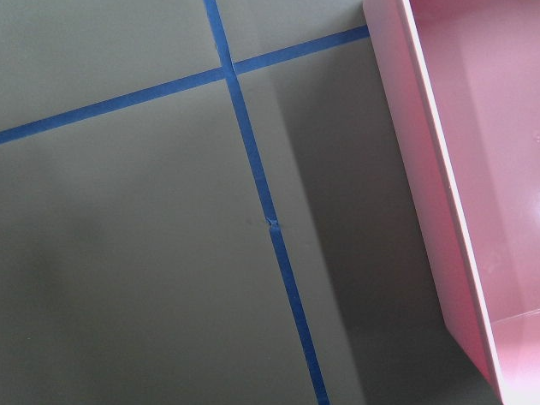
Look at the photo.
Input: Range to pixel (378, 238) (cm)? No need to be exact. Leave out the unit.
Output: 35
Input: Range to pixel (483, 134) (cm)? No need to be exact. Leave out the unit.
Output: 34
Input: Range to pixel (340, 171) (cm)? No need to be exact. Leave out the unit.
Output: 34
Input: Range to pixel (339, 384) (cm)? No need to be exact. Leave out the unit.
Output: 36
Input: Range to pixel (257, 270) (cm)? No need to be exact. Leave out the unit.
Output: 35
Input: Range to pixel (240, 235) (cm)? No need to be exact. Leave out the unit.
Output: 35
